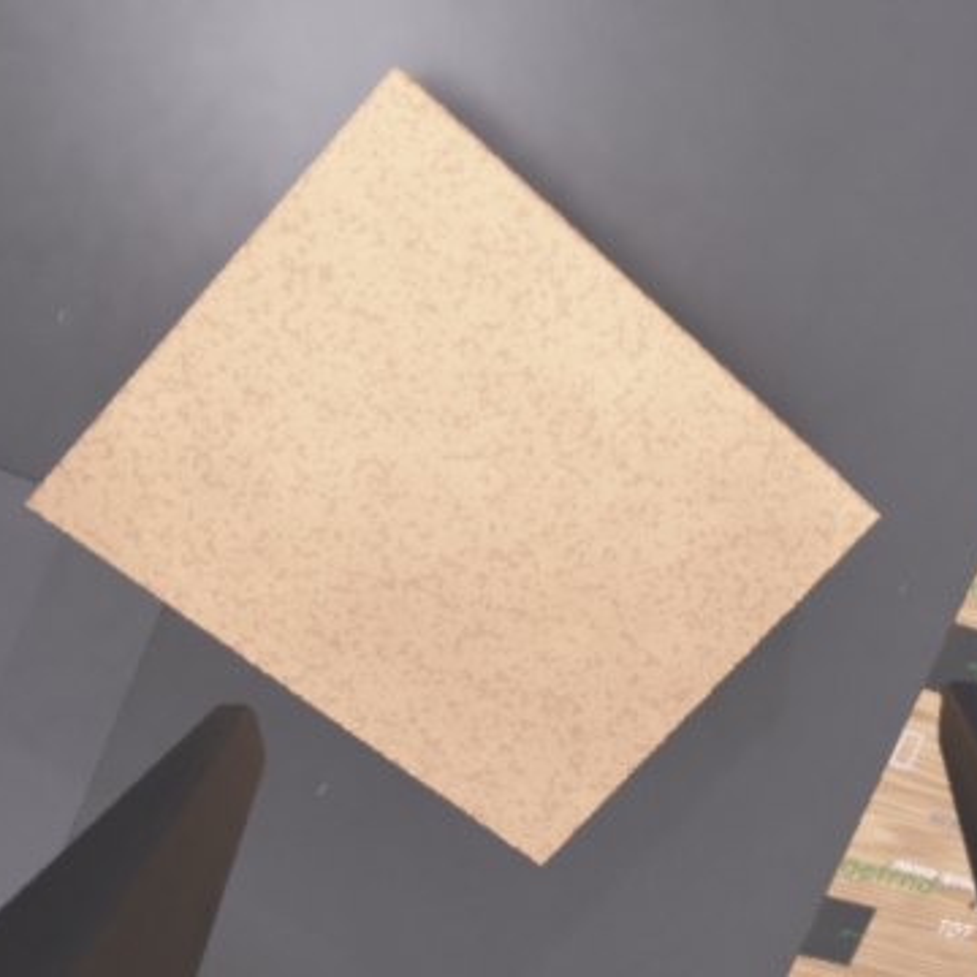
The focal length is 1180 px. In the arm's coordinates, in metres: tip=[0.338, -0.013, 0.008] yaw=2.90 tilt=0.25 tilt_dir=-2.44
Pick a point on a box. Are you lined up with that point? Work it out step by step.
Box: at (457, 479)
Spot straight below the gripper: (553, 492)
Gap right in the image ~ -0.018 m
Gap up in the image ~ 0.005 m
Image right, in the arm's axes = (cos(yaw), sin(yaw)) = (cos(2.90), sin(2.90)) = (-0.971, 0.239)
Image up, in the arm's axes = (-sin(yaw), cos(yaw)) = (-0.239, -0.971)
Move = gap right * image right + gap up * image up = -0.018 * (-0.971, 0.239) + 0.005 * (-0.239, -0.971) = (0.016, -0.009) m
Goal = tip + move = (0.338, -0.013) + (0.016, -0.009) = (0.354, -0.022) m
Distance to move = sqrt(0.016**2 + (-0.009)**2) = 0.018 m
Lined up (within 0.02 m)? 0.018 < 0.02, so yes
